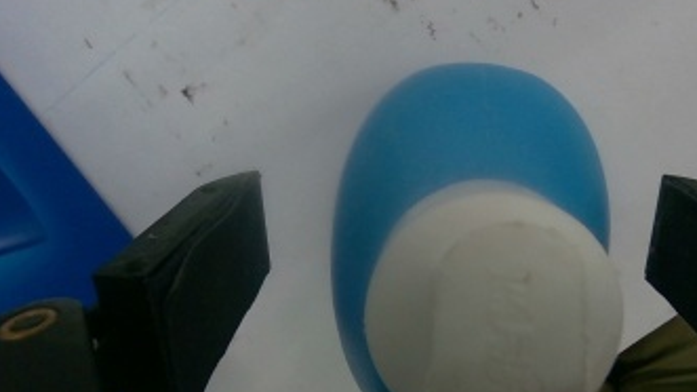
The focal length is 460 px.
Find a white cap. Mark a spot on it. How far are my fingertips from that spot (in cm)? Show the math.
Where the fingertips would meet: at (450, 193), depth ~ 11.4 cm
White cap: at (493, 312), depth ~ 5.2 cm
Ahead = object depth - fingertip depth = 5.2 - 11.4 = -6.2 cm
Right of the fingertips ~ 0.0 cm
Down from the fingertips ~ 0.9 cm
Distance = sqrt(ahead**2 + right**2 + down**2) = sqrt((-6.2)**2 + 0.0**2 + 0.9**2) = 6.3 cm
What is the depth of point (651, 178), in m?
0.244
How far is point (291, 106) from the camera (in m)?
0.241
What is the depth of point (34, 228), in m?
0.200
